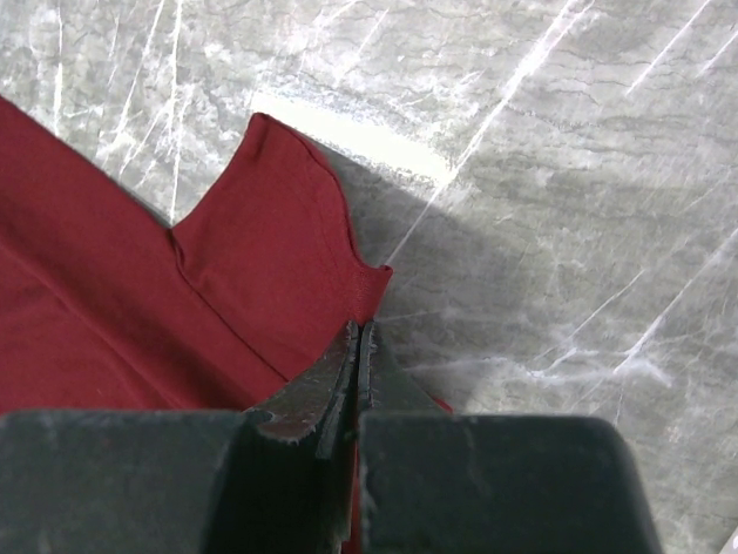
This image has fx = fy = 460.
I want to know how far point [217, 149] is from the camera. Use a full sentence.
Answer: Point [217, 149] has a depth from the camera of 273 mm.
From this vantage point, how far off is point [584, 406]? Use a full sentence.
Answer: The image puts point [584, 406] at a depth of 219 mm.
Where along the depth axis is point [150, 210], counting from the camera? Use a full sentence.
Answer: The range from the camera to point [150, 210] is 299 mm.
